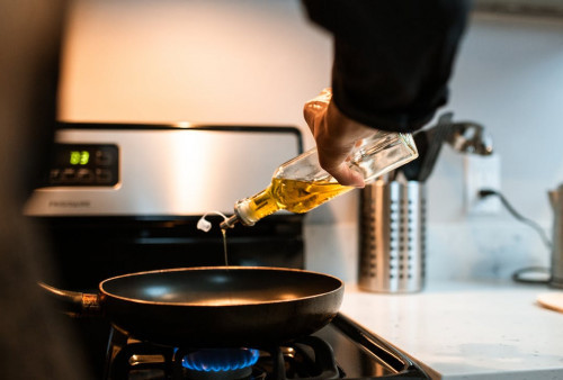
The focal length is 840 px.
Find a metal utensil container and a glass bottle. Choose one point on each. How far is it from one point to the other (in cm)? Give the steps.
Metal utensil container: pixel (392, 237), depth ≈ 135.3 cm
Glass bottle: pixel (318, 182), depth ≈ 101.5 cm
Difference in the image plane ≈ 16.0 cm
Depth difference = 135.3 - 101.5 = 33.8 cm
Distance = √(difference in the image plane² + depth difference²) = √(16.0² + 33.8²) = 37.4 cm
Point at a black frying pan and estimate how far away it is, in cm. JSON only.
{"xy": [215, 305], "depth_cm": 86.6}
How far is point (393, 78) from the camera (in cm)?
70.0
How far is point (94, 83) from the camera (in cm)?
137.0
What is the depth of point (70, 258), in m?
1.226
